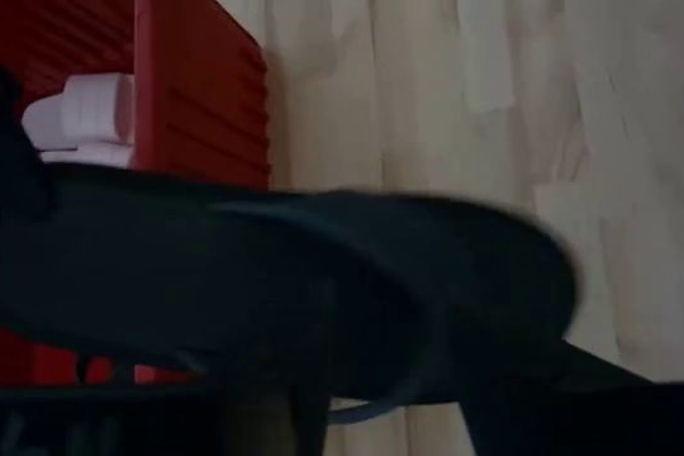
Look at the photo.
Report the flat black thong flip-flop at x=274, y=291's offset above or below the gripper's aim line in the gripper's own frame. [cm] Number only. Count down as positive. 3.1
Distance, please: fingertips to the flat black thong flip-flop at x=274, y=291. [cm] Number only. 8.3
